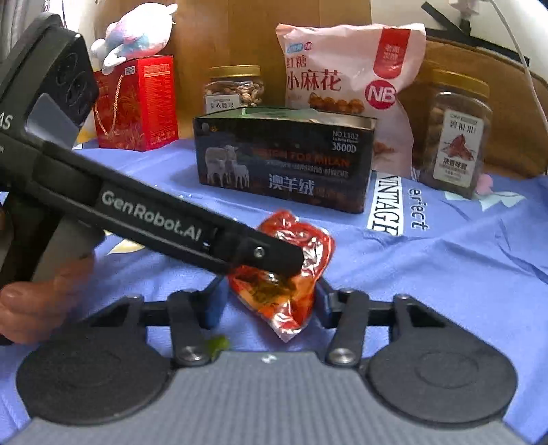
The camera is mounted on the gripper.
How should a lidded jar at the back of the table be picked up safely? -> Grip it firmly around the body and keep it upright rather than lifting it by the lid.
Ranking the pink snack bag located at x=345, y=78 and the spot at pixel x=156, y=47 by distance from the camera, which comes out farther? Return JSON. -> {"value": "spot at pixel x=156, y=47"}
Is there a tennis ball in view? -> No, there isn't one.
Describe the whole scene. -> A black gripper reaches over a surface covered in blue cloth, with a shiny red-orange item by its fingers. Behind it are a dark box, a pink and white bag, lidded jars and a red box with a soft toy on top. Wooden furniture and a pale wall are visible in the background.
